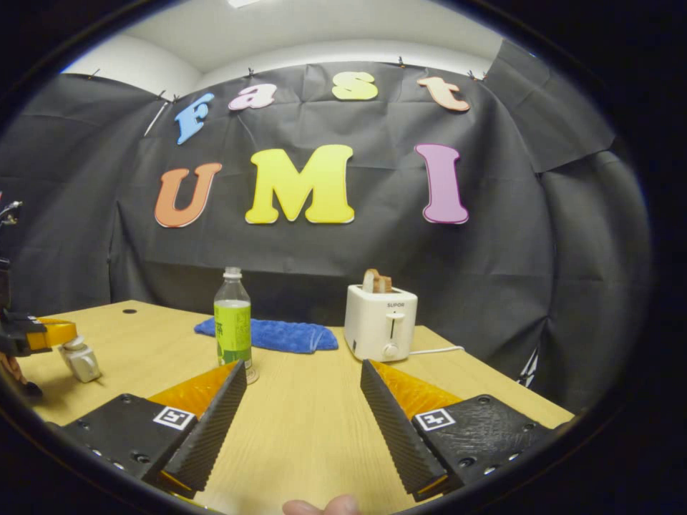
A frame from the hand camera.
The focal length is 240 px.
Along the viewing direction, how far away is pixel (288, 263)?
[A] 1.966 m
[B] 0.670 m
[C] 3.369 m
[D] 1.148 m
B
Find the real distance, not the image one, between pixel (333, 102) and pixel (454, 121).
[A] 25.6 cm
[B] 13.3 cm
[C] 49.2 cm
C
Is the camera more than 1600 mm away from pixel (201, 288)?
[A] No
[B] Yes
A
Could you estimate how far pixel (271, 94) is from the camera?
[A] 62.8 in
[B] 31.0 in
B
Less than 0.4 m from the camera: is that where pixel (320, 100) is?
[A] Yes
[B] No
B
